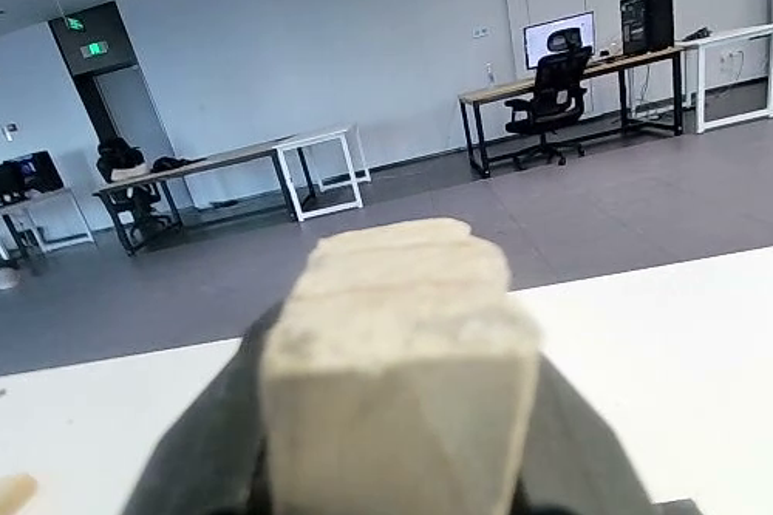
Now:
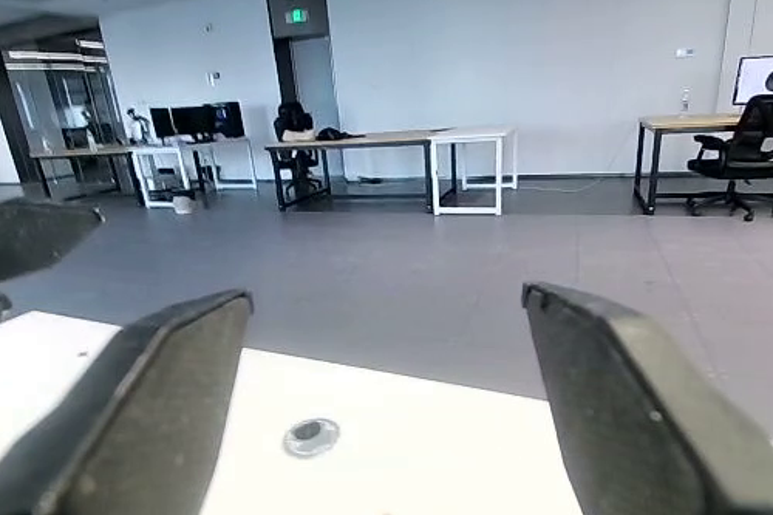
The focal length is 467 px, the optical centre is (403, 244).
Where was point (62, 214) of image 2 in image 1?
out of view
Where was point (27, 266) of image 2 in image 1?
out of view
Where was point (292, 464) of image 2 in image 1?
hidden
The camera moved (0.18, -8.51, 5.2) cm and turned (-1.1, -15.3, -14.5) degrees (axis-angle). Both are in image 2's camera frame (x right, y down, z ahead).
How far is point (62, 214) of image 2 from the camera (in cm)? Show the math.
Same point in image 1: out of view, so can't triangulate
Estimated depth ~ 19.4 cm
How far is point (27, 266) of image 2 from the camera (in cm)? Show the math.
Same point in image 1: out of view, so can't triangulate
Estimated depth ~ 19.4 cm
